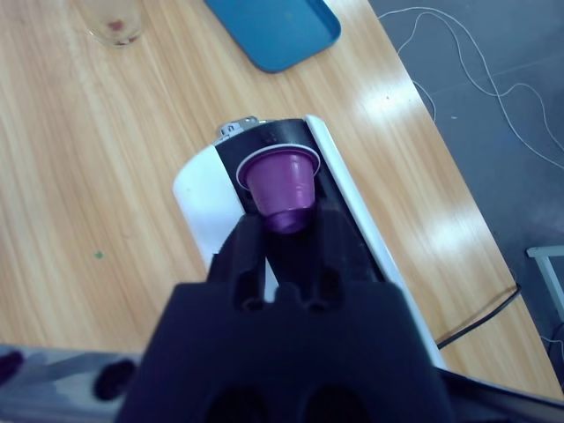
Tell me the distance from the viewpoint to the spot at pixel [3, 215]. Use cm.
~27.3 cm

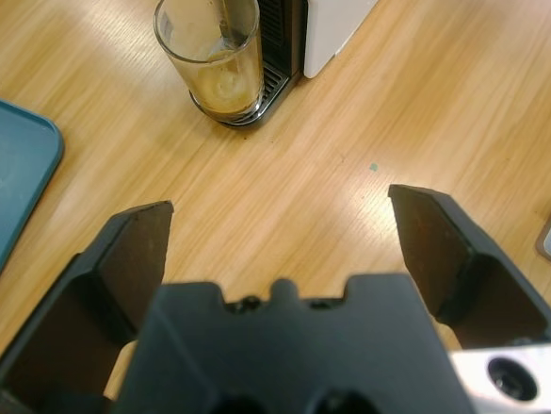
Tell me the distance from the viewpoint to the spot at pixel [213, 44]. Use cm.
~27.1 cm

